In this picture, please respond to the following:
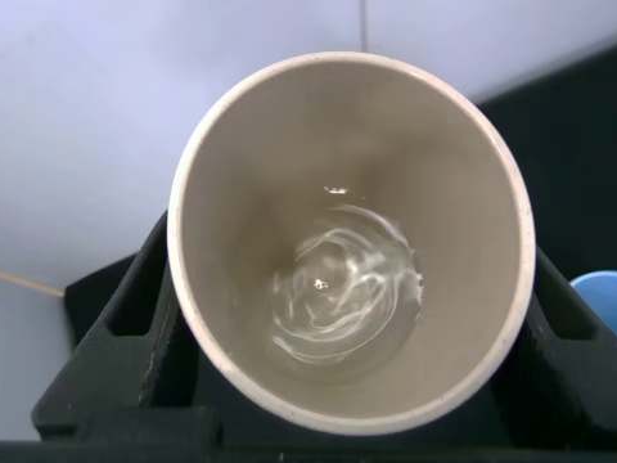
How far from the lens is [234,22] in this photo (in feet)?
1.01

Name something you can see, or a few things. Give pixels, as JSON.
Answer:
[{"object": "little clear water", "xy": [341, 299]}, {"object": "cup", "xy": [265, 167]}]

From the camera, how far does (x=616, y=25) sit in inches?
18.47

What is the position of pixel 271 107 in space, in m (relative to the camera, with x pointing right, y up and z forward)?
(-0.008, 0.027, 0.091)

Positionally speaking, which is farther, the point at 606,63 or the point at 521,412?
the point at 606,63

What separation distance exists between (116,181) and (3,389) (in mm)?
201

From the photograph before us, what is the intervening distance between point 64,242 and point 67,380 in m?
0.39

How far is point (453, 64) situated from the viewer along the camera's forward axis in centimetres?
42.4

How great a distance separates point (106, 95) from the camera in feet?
1.01

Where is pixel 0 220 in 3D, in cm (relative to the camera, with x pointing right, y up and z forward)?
(-26.4, 0.9, 34.5)

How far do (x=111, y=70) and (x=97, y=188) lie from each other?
116 mm

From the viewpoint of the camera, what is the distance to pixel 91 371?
0.07 metres

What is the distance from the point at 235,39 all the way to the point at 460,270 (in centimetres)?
28.8

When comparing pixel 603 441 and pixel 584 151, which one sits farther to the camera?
pixel 584 151

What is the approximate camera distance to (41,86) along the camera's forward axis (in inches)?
11.12

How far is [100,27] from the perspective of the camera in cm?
26.9

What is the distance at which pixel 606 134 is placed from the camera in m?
0.44

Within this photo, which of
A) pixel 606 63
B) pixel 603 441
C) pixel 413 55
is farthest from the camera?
pixel 606 63
